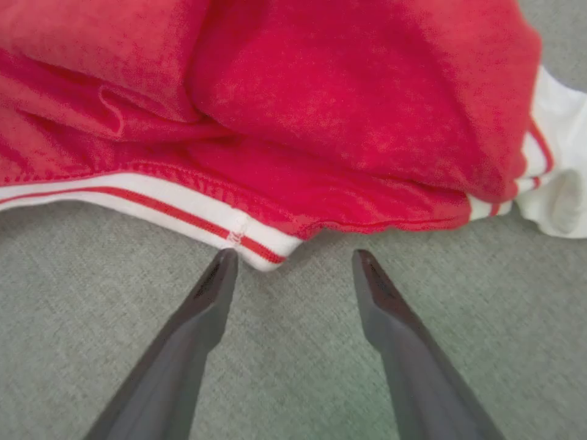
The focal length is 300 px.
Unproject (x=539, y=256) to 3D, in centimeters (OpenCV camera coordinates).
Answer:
(10.4, 1.5, 12.5)

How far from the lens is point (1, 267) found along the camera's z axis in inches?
4.95

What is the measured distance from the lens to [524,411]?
0.363 feet

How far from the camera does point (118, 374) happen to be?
0.114 metres

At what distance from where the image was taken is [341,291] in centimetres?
12.1

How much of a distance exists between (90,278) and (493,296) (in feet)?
0.547

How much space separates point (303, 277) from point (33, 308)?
0.112m

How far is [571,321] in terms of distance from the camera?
11.8 cm

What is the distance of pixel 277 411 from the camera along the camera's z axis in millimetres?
111

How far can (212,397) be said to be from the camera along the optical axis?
4.42 inches

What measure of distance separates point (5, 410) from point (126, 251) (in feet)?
0.257

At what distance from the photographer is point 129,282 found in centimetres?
12.4

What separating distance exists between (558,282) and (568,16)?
15.1cm

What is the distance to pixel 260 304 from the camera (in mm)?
120

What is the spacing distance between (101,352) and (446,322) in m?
0.136

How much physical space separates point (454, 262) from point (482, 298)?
0.018m

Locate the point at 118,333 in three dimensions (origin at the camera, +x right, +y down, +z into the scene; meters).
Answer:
(-0.070, 0.045, 0.119)

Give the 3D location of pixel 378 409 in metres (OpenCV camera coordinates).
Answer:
(0.032, 0.071, 0.111)
